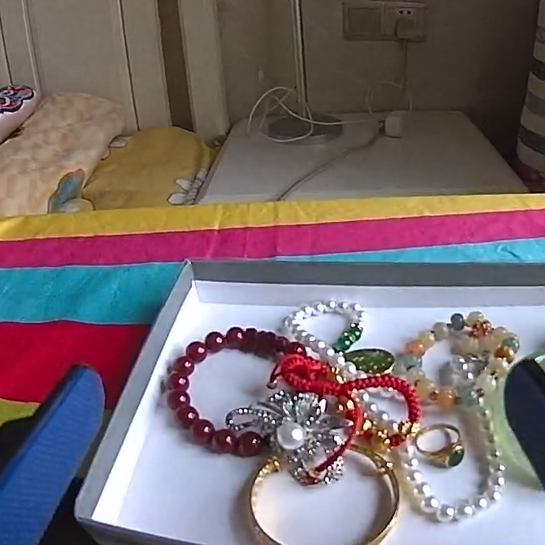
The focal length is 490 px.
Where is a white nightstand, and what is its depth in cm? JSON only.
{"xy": [439, 154], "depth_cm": 82.6}
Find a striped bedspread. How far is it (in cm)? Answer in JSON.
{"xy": [18, 301], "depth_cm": 30.3}
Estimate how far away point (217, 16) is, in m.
0.942
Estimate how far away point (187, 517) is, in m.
0.172
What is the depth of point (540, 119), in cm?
73.4
